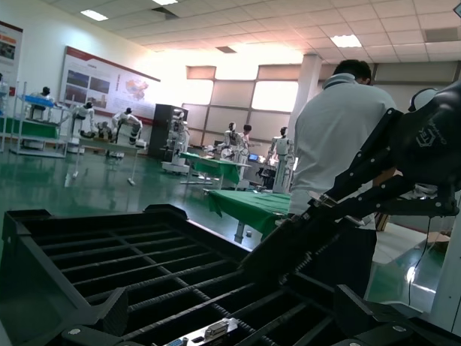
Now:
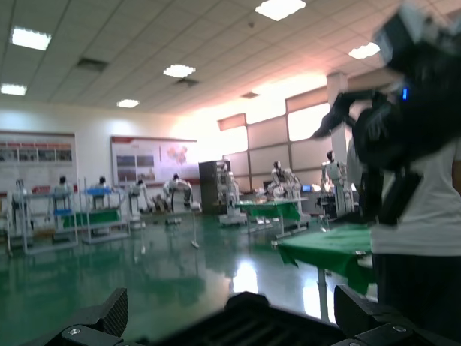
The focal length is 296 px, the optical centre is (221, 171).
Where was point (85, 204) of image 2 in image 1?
[21, 111]
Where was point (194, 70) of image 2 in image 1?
[175, 1]
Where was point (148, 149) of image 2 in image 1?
[105, 74]
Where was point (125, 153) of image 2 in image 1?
[78, 70]
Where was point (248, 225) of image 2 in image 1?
[189, 177]
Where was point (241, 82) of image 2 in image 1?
[221, 32]
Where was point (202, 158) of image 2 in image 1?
[160, 100]
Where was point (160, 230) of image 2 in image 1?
[99, 160]
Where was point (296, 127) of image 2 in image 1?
[261, 97]
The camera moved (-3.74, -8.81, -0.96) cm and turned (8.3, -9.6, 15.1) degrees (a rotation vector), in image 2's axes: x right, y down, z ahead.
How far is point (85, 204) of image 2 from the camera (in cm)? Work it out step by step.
Same point in image 1: (21, 111)
Lens distortion: small
Corrected for the turn = (21, 111) rotated by (-8.3, 9.6, -15.1) degrees = (85, 200)
Disparity in y = 200 - 204 = -4 px, too small to triangulate
Depth by eye ≈ 649.4 cm
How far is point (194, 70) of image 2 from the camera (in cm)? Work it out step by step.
Same point in image 1: (175, 1)
Lens distortion: small
Corrected for the turn = (175, 1) rotated by (-8.3, 9.6, -15.1) degrees = (192, 66)
Disparity in y = 66 - 70 = -4 px, too small to triangulate
Depth by eye ≈ 599.9 cm
